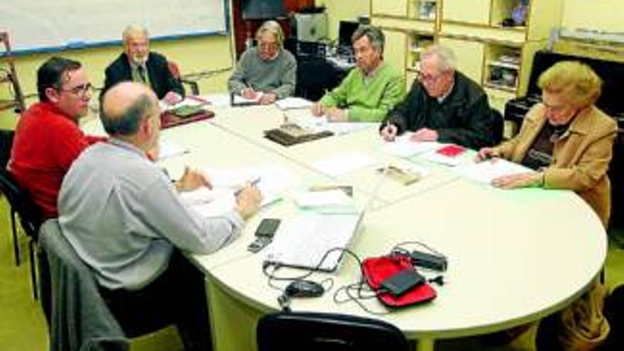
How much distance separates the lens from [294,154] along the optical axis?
248 cm

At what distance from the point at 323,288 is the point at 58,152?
1.38m

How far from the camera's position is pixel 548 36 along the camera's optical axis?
13.0 ft

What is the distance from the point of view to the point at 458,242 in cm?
165

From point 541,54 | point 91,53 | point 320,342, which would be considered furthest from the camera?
point 91,53

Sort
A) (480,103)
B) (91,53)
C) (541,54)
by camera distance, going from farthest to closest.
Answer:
(91,53) > (541,54) > (480,103)

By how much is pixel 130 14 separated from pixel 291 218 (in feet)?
12.0

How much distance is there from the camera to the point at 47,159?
2.21 meters

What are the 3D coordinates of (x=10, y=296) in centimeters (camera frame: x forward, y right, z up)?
(274, -154, -61)

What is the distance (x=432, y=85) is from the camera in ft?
9.03

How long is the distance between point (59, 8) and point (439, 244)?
404cm

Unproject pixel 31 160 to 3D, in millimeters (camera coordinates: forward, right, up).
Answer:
(2207, -1152, 61)

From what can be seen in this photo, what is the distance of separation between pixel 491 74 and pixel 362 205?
280cm

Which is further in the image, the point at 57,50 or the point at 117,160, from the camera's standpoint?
the point at 57,50

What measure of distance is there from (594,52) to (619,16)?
270 mm

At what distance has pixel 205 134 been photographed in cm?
284

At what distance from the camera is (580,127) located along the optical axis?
6.87 feet

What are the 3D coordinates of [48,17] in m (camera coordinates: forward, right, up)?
(4.39, -2.15, 1.29)

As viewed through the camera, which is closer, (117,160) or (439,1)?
(117,160)

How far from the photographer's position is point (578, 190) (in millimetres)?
2066

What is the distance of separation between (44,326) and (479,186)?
6.72 ft

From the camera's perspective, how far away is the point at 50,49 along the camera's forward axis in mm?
4477

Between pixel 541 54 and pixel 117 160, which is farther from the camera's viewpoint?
pixel 541 54
